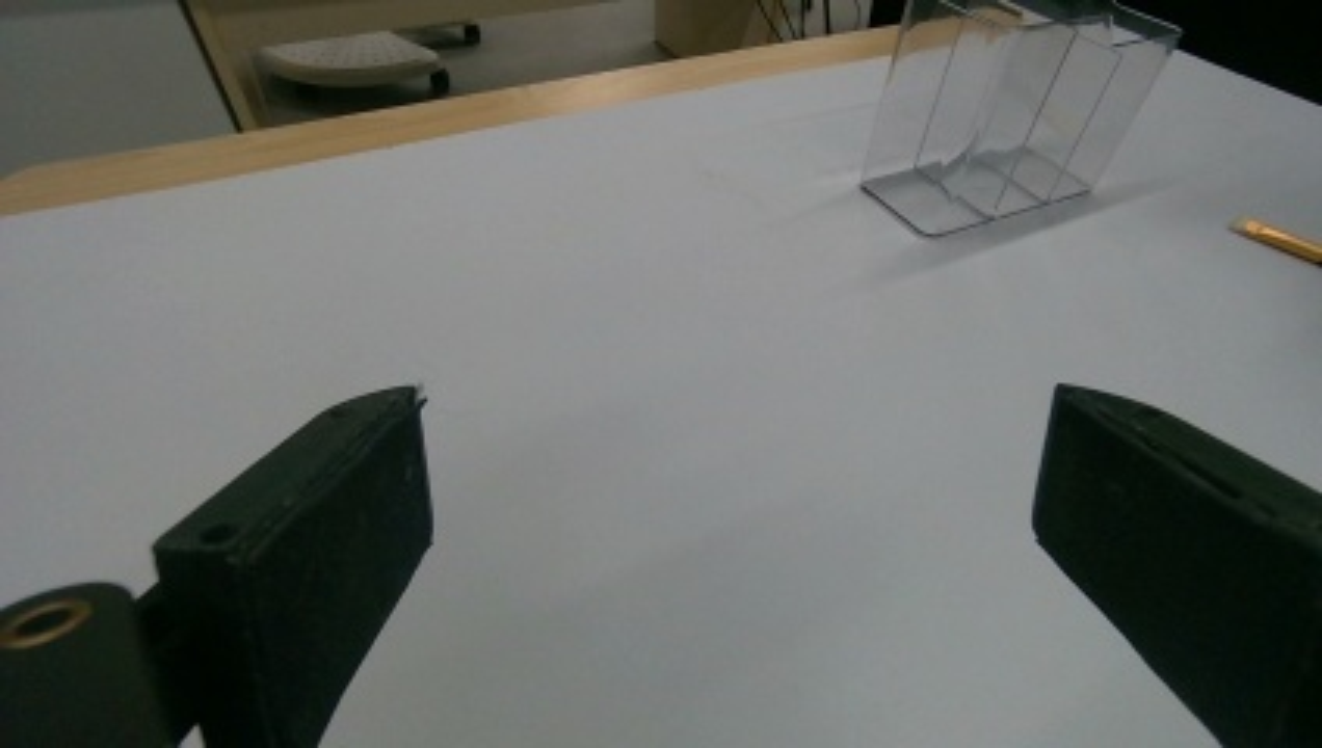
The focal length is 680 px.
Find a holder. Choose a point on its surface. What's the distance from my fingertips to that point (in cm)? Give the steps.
Where the fingertips would meet: pixel (718, 418), depth ≈ 11.4 cm
Holder: pixel (1014, 116), depth ≈ 30.0 cm
Forward = object depth - fingertip depth = 30.0 - 11.4 = 18.6 cm
Right of the fingertips ≈ 14.8 cm
Down from the fingertips ≈ -12.2 cm
Total distance = √(forward² + right² + down²) = √(18.6² + 14.8² + (-12.2)²) = 26.7 cm
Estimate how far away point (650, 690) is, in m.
0.182
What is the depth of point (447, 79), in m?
1.743
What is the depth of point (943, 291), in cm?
30.9
